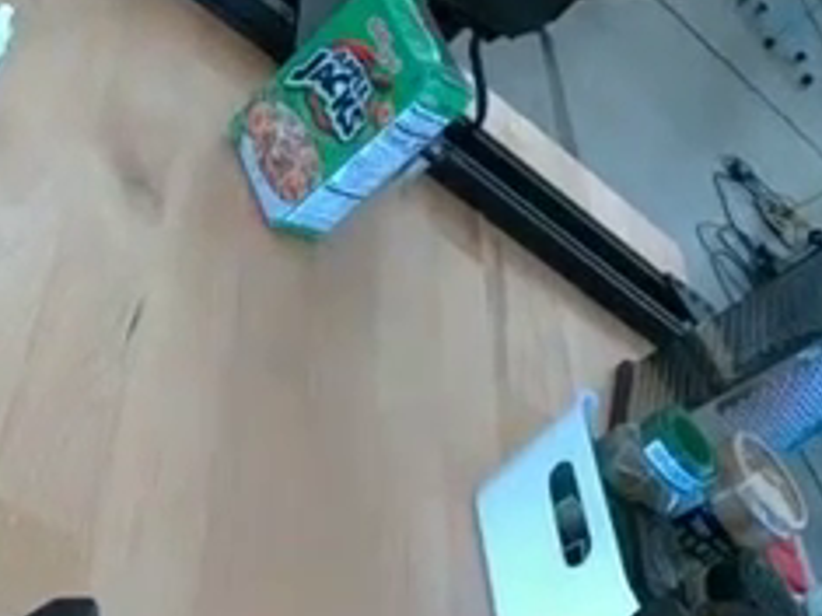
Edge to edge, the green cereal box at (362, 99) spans 8.7 centimeters.
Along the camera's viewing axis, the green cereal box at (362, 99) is 58.0 centimeters out.
